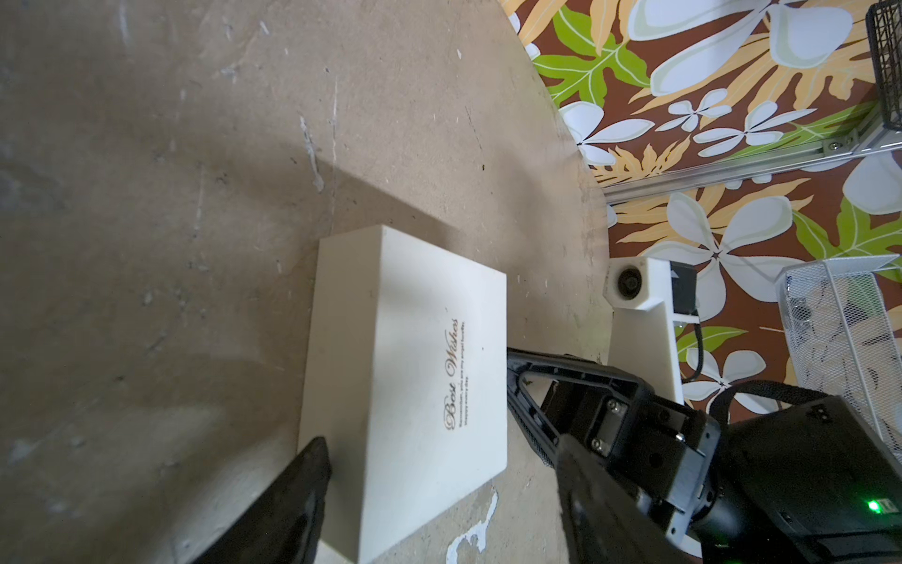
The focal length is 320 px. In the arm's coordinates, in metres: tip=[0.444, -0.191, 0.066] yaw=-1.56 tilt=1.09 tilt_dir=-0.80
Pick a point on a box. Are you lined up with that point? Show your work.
Box: at (405, 388)
Spot straight below the gripper: (411, 447)
Offset right in the image ≈ -0.004 m
Offset up in the image ≈ 0.017 m
Image right, in the arm's axes = (cos(yaw), sin(yaw)) = (cos(-1.56), sin(-1.56)) = (0.011, -1.000)
Image up, in the arm's axes = (-sin(yaw), cos(yaw)) = (1.000, 0.011)
Move = offset right × image right + offset up × image up = -0.004 × (0.011, -1.000) + 0.017 × (1.000, 0.011) = (0.017, 0.004) m
Goal = tip + move = (0.444, -0.191) + (0.017, 0.004) = (0.461, -0.187) m
Length of the move = √(0.017² + 0.004²) = 0.017 m
Lined up (within 0.02 m)? 0.017 < 0.02, so yes
